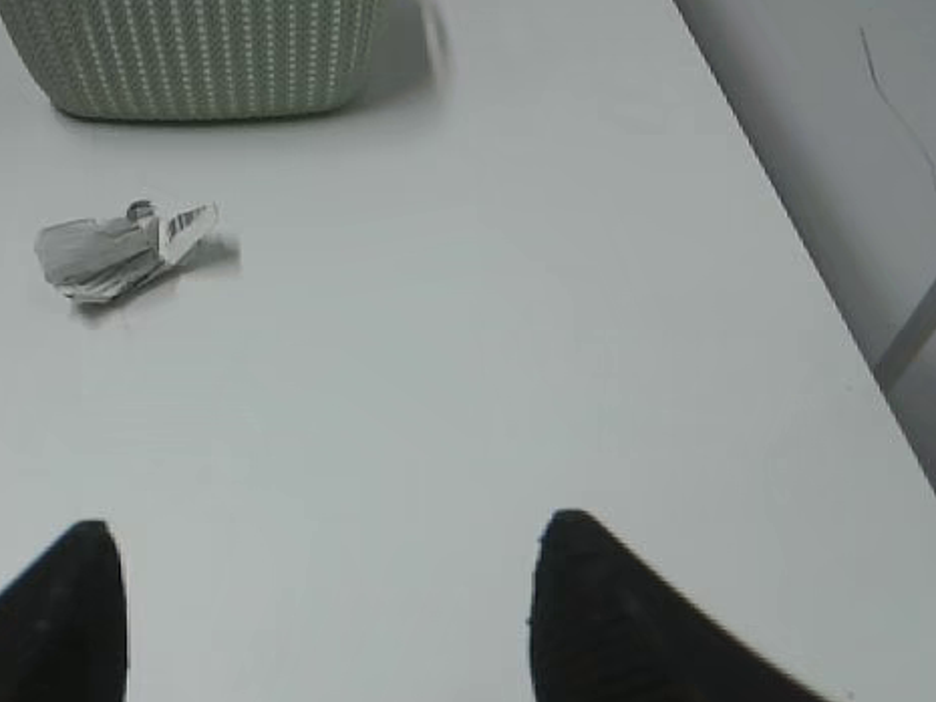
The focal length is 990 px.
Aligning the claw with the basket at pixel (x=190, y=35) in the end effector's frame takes 2.2 inches left and 1.4 inches up.
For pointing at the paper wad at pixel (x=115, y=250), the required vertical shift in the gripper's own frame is down.
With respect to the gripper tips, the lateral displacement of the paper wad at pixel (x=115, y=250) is 3.4 inches left.
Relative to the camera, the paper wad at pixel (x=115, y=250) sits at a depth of 16.6 inches.
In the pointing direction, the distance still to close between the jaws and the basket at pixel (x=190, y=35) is 14.7 inches.
